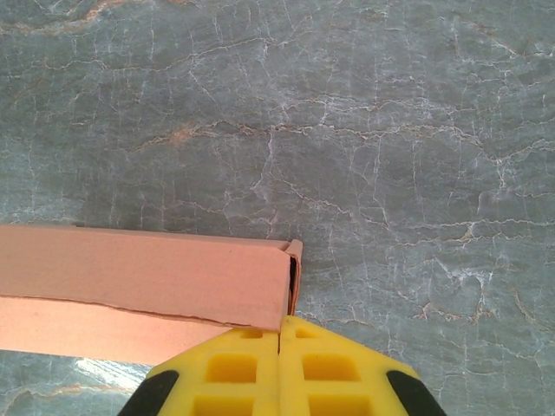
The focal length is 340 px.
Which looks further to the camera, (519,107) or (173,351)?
(519,107)

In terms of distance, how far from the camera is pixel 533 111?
0.705 ft

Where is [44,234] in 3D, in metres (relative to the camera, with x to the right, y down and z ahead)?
(-0.080, 0.010, 0.113)

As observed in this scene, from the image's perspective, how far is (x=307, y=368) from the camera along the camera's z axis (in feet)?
0.236

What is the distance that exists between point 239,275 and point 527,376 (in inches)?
8.00

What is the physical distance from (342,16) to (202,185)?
0.149 meters

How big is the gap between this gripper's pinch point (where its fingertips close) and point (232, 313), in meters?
0.015

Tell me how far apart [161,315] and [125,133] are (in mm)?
175

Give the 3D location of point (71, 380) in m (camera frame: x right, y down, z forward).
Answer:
(-0.135, 0.113, 0.217)

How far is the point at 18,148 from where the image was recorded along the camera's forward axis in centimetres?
23.5

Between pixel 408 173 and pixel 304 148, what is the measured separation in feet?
0.225

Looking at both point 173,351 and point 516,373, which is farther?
point 516,373

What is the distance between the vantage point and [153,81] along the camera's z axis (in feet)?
0.766

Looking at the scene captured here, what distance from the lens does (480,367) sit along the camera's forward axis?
0.202 meters

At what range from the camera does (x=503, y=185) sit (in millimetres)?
212

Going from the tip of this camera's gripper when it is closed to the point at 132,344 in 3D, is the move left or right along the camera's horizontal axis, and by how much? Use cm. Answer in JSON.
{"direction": "left", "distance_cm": 4.4}

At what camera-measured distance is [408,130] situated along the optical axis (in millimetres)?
219

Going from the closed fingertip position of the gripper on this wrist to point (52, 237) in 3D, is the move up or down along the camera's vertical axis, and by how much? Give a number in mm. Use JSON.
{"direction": "up", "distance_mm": 25}

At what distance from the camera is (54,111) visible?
23.6cm

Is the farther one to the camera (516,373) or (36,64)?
(36,64)

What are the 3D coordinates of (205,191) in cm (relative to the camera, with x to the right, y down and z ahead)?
(-4.9, -0.9, 22.3)

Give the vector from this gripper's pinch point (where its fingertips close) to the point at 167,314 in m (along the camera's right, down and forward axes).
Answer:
(-0.032, -0.005, 0.000)

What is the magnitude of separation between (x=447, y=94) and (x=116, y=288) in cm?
22.0

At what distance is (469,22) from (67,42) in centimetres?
27.9

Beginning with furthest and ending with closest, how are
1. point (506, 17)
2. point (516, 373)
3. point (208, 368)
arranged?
point (506, 17)
point (516, 373)
point (208, 368)

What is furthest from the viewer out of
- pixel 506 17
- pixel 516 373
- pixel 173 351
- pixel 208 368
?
pixel 506 17

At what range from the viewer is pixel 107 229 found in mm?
226
